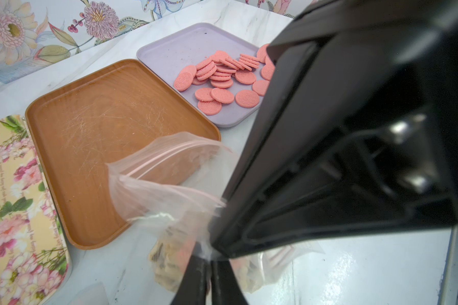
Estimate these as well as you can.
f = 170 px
Q1. Does the part of the yellow floral tray located at (18, 266) lie within pixel columns 0 to width / 2?
(A) yes
(B) no
A1. (A)

Q2. Once the photo is flipped left to right, which side of the frame holds the yellow floral tray located at (18, 266), left or right?
(A) right
(B) left
A2. (A)

